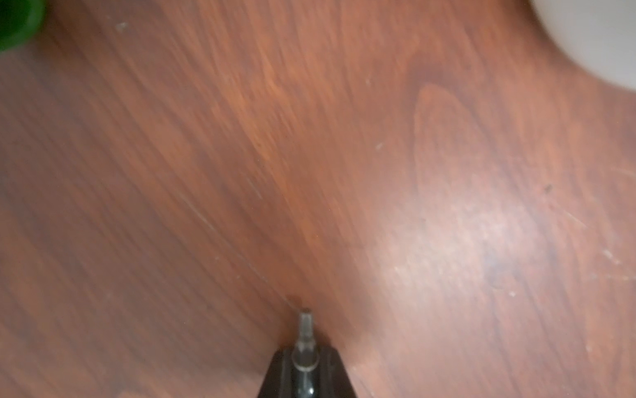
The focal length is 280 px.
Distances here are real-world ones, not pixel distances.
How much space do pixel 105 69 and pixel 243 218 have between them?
52 millimetres

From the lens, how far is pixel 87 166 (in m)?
0.08

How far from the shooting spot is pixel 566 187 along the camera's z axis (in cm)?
8.4

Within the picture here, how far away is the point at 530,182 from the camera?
3.26 inches

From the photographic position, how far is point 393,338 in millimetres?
95

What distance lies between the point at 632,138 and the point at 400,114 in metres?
0.07

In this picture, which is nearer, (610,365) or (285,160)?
(285,160)

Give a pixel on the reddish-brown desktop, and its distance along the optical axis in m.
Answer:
(217,161), 0.078 m

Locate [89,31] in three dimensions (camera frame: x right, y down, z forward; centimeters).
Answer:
(-5.8, -4.0, 6.8)

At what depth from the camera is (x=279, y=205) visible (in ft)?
0.27

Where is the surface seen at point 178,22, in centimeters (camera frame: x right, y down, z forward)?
(-3.5, -4.2, 6.9)

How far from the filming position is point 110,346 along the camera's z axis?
93 mm

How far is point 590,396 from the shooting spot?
0.343 ft

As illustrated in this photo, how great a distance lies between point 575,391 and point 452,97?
0.11 m

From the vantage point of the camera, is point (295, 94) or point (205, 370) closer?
point (295, 94)

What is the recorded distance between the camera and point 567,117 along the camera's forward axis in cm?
7.8

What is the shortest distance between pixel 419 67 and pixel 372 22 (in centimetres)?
1.6
